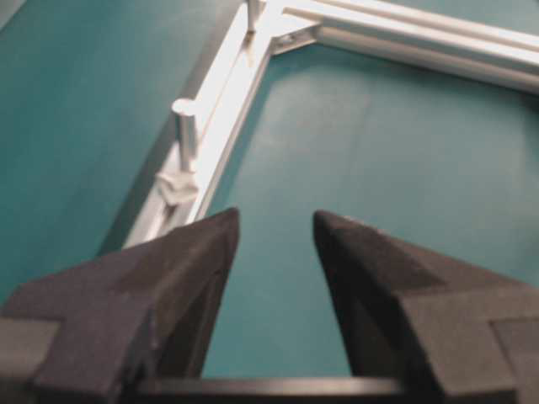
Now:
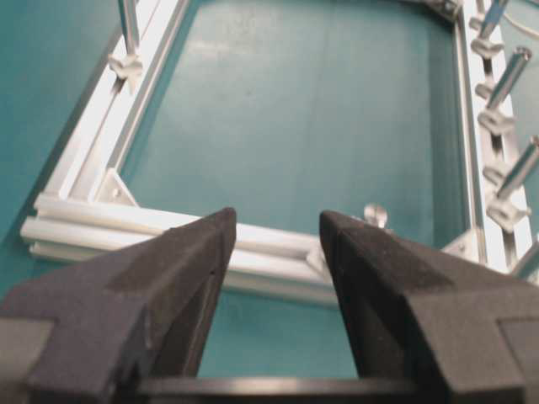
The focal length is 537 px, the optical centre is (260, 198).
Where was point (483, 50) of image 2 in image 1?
out of view
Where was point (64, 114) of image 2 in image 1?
[101, 236]
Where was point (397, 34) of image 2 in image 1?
[515, 139]
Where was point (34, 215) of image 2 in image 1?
hidden
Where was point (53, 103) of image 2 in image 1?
[89, 217]
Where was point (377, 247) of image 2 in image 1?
on the gripper
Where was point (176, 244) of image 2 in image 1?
on the gripper
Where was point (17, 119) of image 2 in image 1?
[45, 239]
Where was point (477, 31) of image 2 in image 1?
out of view
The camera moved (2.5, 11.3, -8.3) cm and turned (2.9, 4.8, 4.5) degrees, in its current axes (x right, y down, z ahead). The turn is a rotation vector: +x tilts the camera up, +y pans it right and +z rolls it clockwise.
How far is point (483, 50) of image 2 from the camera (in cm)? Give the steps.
In image 1: out of view, so can't triangulate
Depth by eye ≈ 43.3 cm
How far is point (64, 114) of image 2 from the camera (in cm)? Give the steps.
In image 1: (101, 236)
Lens distortion: small
Corrected for the turn = (101, 236) rotated by (-2.9, -4.8, -4.5) degrees = (54, 280)
Disparity in y = 280 − 114 = 166 px
Pixels from centre = 280 − 198 = 82 px
Depth = (focal length × move down − pixels from centre × move ahead) ÷ disparity = (537 × 11.3 − 82 × (-8.3)) ÷ 166 = (6068.1 − (-680.6)) ÷ 166 = 6748.7 ÷ 166 = 40.7 cm
